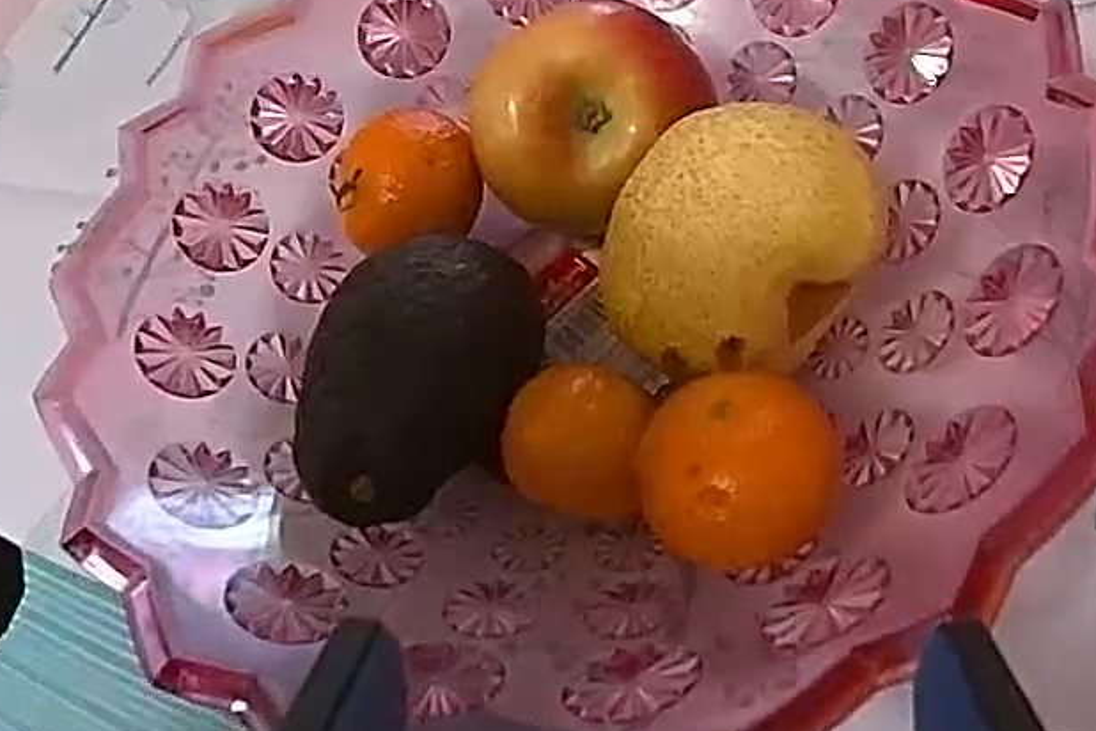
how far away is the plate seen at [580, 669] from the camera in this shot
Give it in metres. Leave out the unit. 0.22
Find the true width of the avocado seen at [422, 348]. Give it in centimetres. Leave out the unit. 5
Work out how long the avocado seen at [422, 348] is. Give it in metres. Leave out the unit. 0.08
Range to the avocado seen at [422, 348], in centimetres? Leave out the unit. 25
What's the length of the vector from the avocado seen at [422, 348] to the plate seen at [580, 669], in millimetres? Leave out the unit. 83
